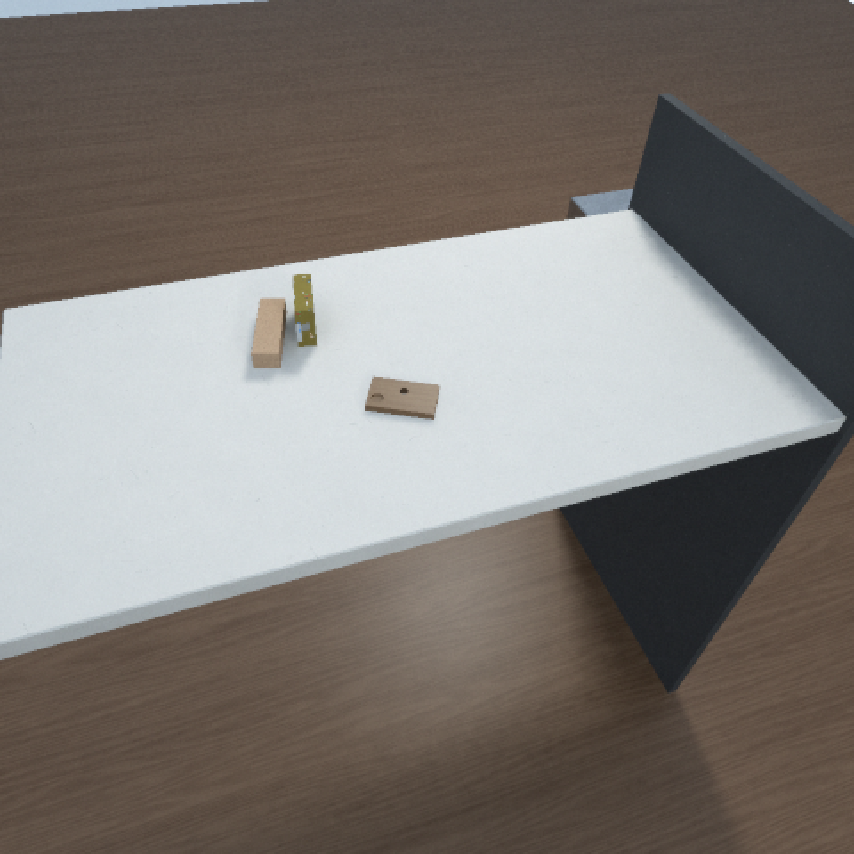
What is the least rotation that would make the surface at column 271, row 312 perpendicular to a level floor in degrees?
90 deg
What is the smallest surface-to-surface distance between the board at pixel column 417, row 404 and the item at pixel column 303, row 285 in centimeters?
10.5 cm
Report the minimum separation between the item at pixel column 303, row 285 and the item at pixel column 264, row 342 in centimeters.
1.3 cm
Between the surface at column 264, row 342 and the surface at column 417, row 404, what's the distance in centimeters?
22.5 cm
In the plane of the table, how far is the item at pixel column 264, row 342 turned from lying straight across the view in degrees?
86 deg
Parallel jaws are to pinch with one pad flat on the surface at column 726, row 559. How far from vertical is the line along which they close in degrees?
90 deg
